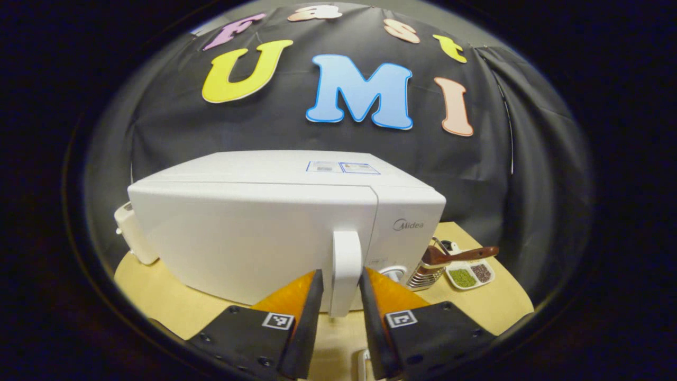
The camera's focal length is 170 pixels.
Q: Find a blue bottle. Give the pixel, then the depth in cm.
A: I can't find the blue bottle in this picture.
Q: Estimate depth: the surface at (446, 252). No need to be exact.
A: 27 cm.
Q: Please determine how far apart the surface at (205, 151) and the white microwave near (254, 233) are. No need to be exact.
A: 53 cm.
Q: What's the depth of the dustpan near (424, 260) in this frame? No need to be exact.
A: The camera can't see the dustpan from here.
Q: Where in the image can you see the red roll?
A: I don't see any red roll in this image.
